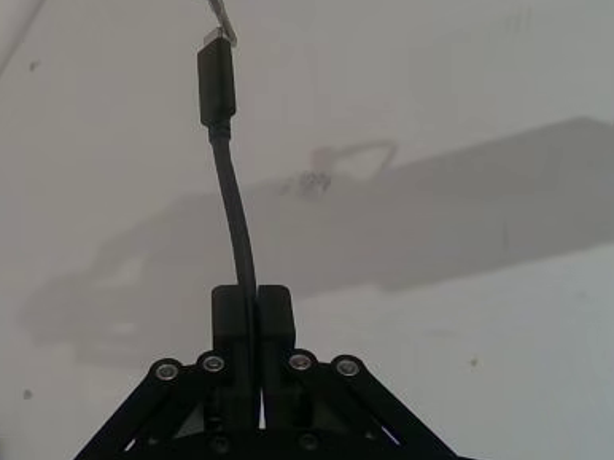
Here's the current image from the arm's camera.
* **sensor-to-surface at column 330, row 341 distance:** 11 inches
* **3D dist the surface at column 366, row 152 to the surface at column 589, row 430:** 6 inches
* **the surface at column 371, row 331 z distance from camera:** 11 inches
* **depth of the surface at column 589, row 430:** 9 inches
* **the surface at column 345, row 123 distance to camera:** 14 inches
* **camera range to the surface at column 344, row 99:** 14 inches
